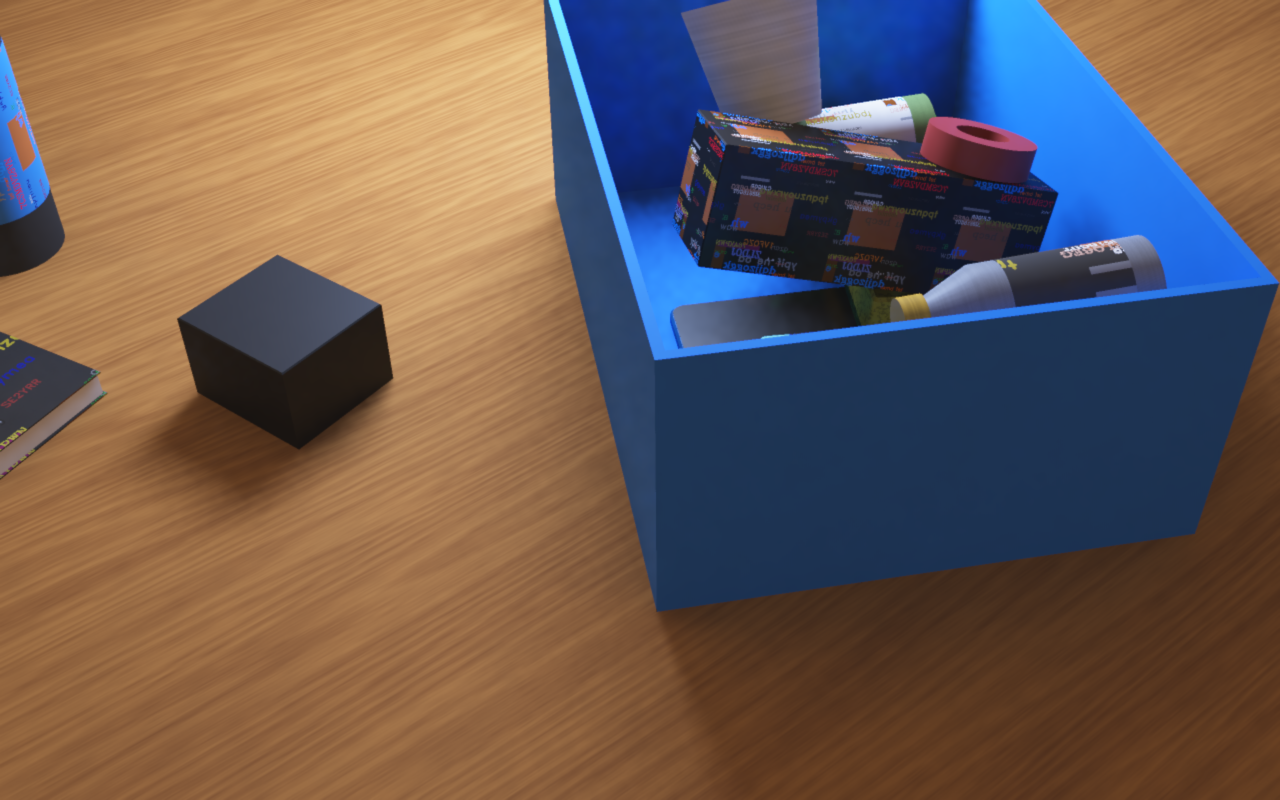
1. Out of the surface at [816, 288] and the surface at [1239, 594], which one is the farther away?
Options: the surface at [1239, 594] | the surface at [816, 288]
the surface at [816, 288]
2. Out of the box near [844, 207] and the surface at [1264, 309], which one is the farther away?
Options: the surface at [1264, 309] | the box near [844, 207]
the box near [844, 207]
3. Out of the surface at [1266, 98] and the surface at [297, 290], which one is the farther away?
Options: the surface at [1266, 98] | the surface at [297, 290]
the surface at [1266, 98]
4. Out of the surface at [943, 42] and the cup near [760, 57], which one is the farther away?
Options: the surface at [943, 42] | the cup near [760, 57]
the surface at [943, 42]
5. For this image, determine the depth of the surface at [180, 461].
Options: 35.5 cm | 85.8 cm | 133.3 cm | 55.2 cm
85.8 cm
